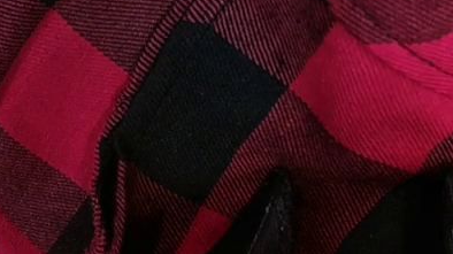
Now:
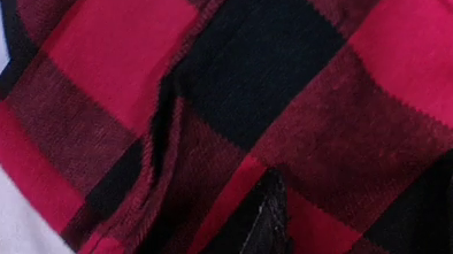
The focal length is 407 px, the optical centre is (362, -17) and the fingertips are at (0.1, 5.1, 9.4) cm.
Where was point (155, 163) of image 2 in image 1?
[105, 226]
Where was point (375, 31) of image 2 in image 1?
[314, 81]
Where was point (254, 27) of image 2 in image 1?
[189, 82]
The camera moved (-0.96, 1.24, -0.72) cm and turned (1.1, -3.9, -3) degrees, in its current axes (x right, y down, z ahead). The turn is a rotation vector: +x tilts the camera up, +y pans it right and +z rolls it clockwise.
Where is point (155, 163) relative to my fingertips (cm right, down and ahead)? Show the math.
Same point in image 1: (105, 226)
Lens distortion: too large to triangulate
Depth by eye ≈ 8.6 cm
Right of the camera ≈ -5.1 cm
Down from the camera ≈ 4.5 cm
From the fingertips = (right, down, depth) − fingertips = (-5.1, 4.5, 8.6) − (0.1, 5.1, 9.4) = (-5.2, -0.6, -0.8) cm
Between the fingers? no
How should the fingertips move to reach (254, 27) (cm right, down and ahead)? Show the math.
Same point in image 1: (189, 82)
Lens distortion: too large to triangulate
Depth by eye ≈ 9.2 cm
Right of the camera = (x − centre x) × depth / focal length = (254 − 362) × 9.2 / 407 = -2.4 cm
Down from the camera = (y − centre y) × depth / focal length = (27 − (-17)) × 9.2 / 407 = 1.0 cm
From the fingertips = (right, down, depth) − fingertips = (-2.4, 1.0, 9.2) − (0.1, 5.1, 9.4) = (-2.5, -4.1, -0.2) cm
Between the fingers? no
